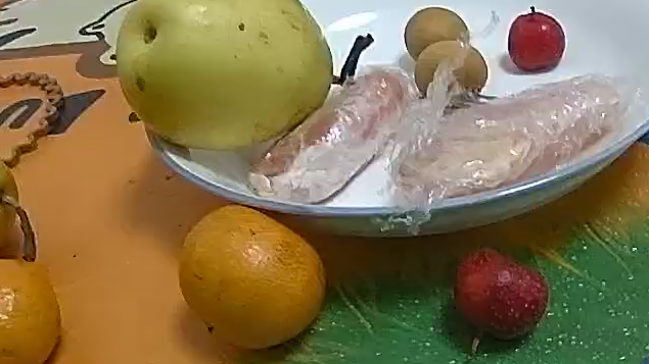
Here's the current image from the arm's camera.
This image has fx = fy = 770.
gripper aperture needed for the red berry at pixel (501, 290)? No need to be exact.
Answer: around 0.03m
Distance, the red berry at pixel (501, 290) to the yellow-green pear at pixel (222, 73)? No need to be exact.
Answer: around 0.11m
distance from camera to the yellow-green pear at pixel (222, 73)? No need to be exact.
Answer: around 0.23m
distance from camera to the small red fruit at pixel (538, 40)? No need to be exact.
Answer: around 0.30m
